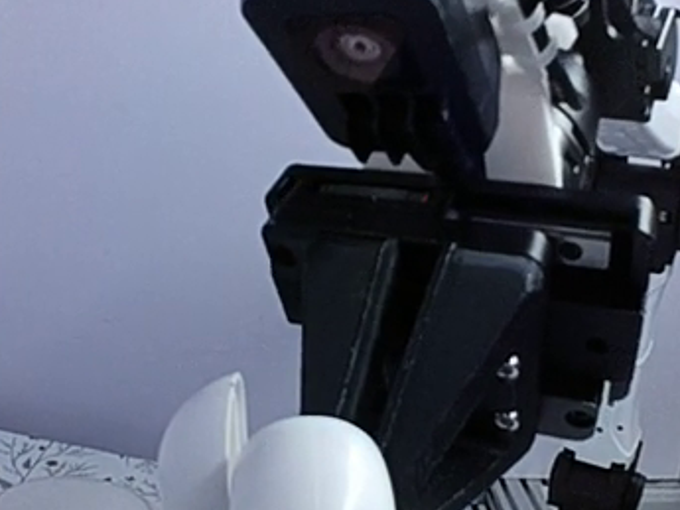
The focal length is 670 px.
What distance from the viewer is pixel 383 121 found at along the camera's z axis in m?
0.125

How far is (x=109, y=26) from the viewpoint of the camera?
0.751 meters

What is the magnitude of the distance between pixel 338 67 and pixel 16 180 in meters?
0.781

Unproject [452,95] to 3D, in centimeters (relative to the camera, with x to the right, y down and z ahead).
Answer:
(1.9, -2.7, 11.1)

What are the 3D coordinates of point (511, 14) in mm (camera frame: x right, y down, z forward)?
(33, -46, 120)

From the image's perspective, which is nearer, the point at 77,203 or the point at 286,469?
the point at 286,469

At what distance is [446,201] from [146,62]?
0.684 m

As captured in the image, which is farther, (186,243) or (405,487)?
(186,243)

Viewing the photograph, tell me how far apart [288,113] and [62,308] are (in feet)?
1.226

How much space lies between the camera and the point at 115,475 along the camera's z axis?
70.7 cm

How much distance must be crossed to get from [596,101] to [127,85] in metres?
0.647

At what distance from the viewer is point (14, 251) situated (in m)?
0.788

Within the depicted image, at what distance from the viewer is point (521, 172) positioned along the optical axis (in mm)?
156

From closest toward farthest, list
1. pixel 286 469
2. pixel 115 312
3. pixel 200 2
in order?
pixel 286 469 → pixel 200 2 → pixel 115 312

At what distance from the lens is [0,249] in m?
0.788

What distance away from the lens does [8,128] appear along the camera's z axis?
0.768 meters

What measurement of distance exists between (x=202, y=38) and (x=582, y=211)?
0.687 meters

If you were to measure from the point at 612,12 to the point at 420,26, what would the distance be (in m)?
0.169

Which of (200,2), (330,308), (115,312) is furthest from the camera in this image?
(115,312)

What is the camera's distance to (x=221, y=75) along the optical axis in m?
0.757

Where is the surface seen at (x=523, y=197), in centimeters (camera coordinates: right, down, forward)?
(4.3, -1.3, 15.4)

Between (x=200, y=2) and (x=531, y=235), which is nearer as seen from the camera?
(x=531, y=235)

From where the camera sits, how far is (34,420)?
81.6 centimetres
